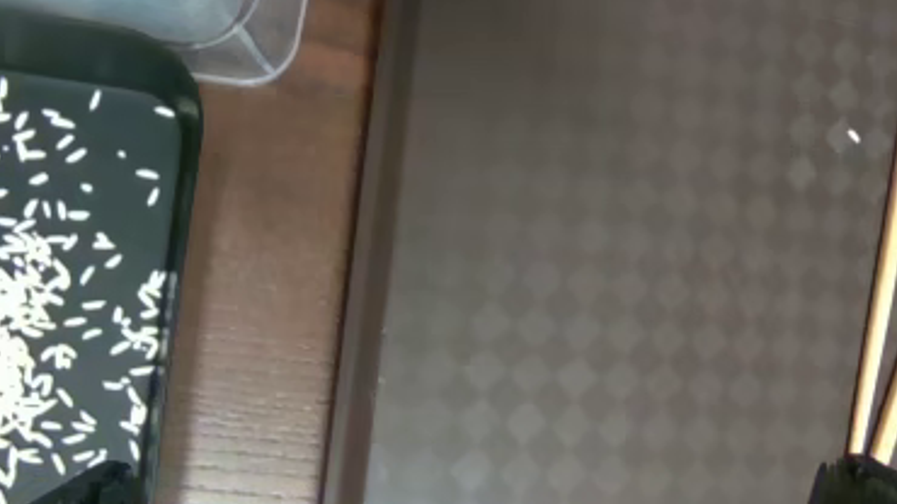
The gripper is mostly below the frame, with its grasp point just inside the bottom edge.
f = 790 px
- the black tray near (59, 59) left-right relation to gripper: left
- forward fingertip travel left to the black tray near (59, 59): 175 mm
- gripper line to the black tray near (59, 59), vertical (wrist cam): up: 9 mm
